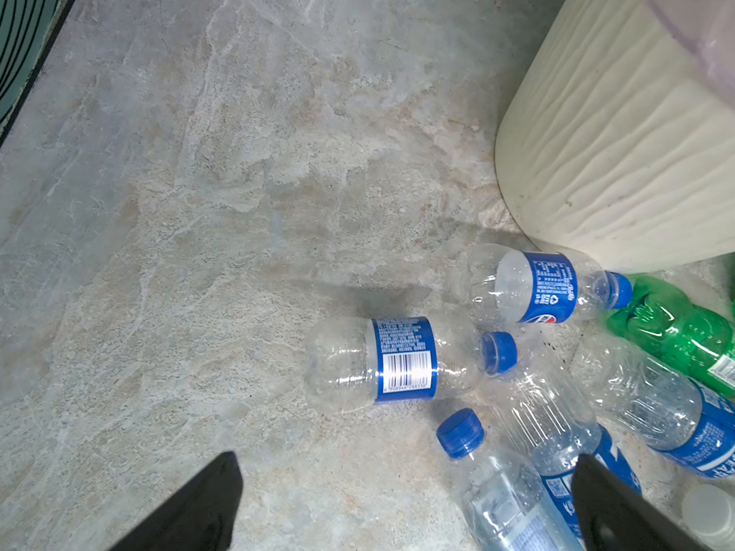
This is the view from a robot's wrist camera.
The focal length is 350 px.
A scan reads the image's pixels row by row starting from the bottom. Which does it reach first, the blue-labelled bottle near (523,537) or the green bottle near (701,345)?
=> The blue-labelled bottle.
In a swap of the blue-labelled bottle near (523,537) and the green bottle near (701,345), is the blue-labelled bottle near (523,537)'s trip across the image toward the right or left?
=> Right.
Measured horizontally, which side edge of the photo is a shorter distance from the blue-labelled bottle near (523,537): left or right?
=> Right.
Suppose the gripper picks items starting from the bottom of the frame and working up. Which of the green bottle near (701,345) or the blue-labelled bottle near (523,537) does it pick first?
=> The blue-labelled bottle.
